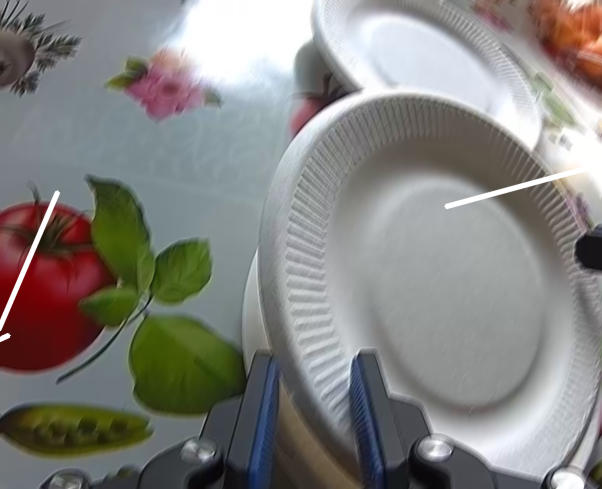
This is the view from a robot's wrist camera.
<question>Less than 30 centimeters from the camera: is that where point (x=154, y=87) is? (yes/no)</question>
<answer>Yes.</answer>
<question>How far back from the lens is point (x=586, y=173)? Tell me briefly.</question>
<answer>Looks like 28.4 centimeters.</answer>
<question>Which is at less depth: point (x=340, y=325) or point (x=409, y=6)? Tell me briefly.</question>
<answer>The nearer one is point (x=340, y=325).</answer>
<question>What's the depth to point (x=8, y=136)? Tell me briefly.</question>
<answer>Roughly 16.4 centimeters from the viewpoint.</answer>
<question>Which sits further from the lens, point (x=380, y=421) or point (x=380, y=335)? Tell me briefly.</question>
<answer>Point (x=380, y=335) is farther.</answer>
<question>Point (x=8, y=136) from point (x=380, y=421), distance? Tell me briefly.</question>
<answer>Roughly 19.0 centimeters.</answer>
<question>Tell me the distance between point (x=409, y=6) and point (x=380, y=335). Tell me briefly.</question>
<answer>That's roughly 26.3 centimeters.</answer>
